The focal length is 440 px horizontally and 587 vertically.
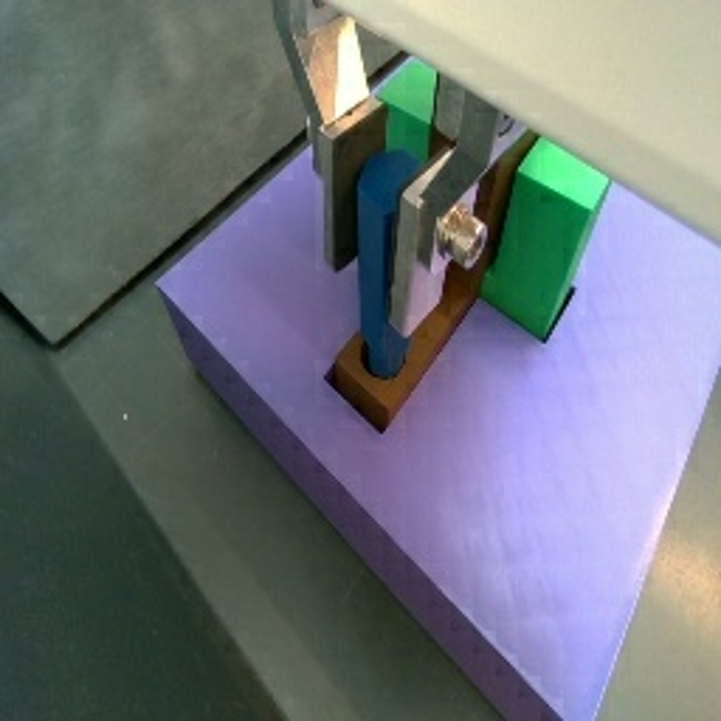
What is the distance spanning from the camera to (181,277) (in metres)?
0.228

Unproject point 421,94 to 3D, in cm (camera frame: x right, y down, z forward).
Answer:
(3.1, -9.1, 19.7)

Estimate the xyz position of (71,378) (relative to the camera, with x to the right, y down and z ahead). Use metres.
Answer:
(-0.173, 0.007, 0.270)

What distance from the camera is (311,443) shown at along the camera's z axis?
0.182 meters

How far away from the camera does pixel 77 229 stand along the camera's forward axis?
0.281m

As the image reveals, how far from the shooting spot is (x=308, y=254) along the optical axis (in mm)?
232

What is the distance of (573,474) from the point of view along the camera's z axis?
0.558 feet

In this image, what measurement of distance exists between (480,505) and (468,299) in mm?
72

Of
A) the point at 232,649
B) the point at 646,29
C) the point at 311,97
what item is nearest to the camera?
the point at 646,29

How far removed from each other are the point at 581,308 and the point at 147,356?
24.7cm

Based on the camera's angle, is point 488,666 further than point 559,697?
Yes

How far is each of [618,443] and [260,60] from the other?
319mm

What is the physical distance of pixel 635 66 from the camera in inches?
2.27

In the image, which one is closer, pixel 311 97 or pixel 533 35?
pixel 533 35

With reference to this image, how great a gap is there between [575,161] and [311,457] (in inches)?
5.40

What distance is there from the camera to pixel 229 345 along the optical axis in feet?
0.679

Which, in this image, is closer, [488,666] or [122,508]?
[488,666]

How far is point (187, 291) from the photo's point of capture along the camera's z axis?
223 millimetres

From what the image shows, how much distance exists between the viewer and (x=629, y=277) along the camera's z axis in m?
0.215

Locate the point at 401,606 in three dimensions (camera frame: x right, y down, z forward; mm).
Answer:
(23, 84, 201)

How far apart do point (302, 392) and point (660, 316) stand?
16.7cm

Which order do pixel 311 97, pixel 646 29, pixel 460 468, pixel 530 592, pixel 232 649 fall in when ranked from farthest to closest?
pixel 232 649 > pixel 460 468 > pixel 530 592 > pixel 311 97 > pixel 646 29

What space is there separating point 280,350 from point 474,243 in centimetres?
11.6
